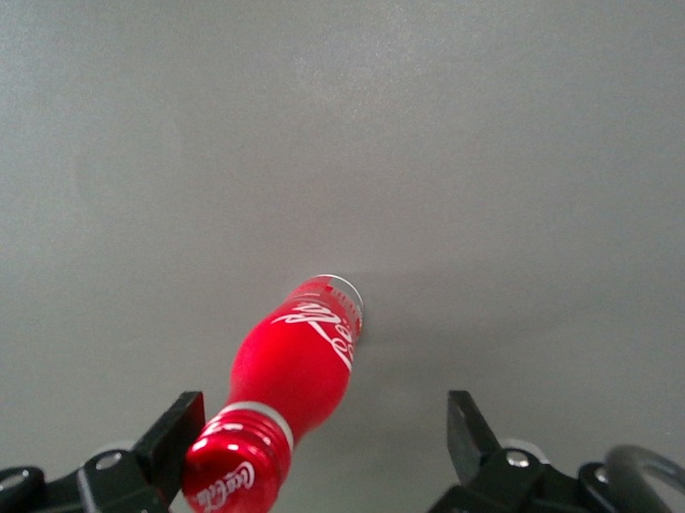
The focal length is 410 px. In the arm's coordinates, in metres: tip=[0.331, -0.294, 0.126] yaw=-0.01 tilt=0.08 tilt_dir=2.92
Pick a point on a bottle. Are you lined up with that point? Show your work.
Bottle: at (291, 369)
Where the gripper would land: (321, 398)
Error right in the picture ≈ -0.010 m
Error up in the picture ≈ 0.013 m
Picture right, in the arm's axes = (cos(yaw), sin(yaw)) = (cos(-0.01), sin(-0.01)) = (1.000, -0.010)
Picture up, in the arm's axes = (-sin(yaw), cos(yaw)) = (0.010, 1.000)
Move = error right × picture right + error up × picture up = -0.010 × (1.000, -0.010) + 0.013 × (0.010, 1.000) = (-0.010, 0.013) m
Target = tip + move = (0.331, -0.294) + (-0.010, 0.013) = (0.321, -0.281) m
Distance to move = √((-0.010)² + 0.013²) = 0.016 m
Lined up (within 0.02 m)? 0.016 < 0.02, so yes
